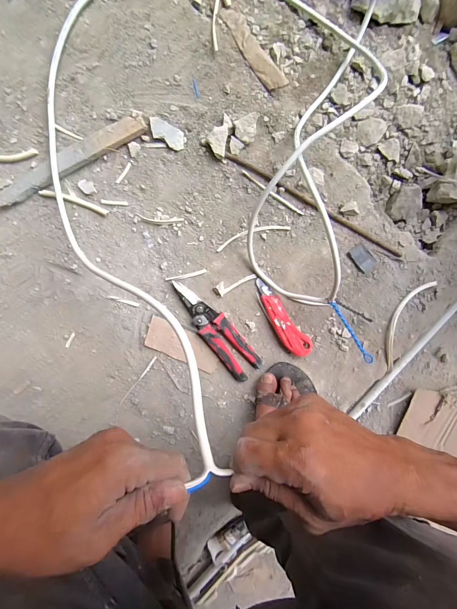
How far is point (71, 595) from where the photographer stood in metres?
0.268

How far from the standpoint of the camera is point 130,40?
18.19 inches

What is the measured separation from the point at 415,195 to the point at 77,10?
633 mm

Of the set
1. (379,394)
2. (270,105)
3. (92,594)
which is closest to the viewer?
(92,594)

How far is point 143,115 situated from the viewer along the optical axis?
0.472 meters

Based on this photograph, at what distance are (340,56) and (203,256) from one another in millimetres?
404

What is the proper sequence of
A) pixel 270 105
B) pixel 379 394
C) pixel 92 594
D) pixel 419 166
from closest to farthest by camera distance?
pixel 92 594, pixel 270 105, pixel 419 166, pixel 379 394

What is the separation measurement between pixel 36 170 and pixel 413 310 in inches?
27.65

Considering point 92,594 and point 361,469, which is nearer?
point 361,469

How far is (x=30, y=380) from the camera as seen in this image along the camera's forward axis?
0.521 m

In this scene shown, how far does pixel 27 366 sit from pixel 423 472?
57.8 centimetres

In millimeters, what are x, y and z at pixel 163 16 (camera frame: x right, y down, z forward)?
(-100, -447, 459)

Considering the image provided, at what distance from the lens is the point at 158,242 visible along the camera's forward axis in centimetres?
50.8

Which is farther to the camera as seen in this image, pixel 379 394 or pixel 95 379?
pixel 379 394

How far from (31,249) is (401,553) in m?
0.593

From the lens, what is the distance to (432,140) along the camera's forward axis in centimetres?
54.6

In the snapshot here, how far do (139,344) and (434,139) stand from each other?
656 mm

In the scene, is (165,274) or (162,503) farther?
(165,274)

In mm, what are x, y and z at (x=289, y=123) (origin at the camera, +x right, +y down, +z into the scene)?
(102, -301, 493)

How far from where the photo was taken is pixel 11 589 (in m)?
0.243

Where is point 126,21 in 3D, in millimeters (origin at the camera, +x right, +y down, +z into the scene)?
(-158, -437, 458)

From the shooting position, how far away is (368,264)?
0.527m

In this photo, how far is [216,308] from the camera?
53.0cm
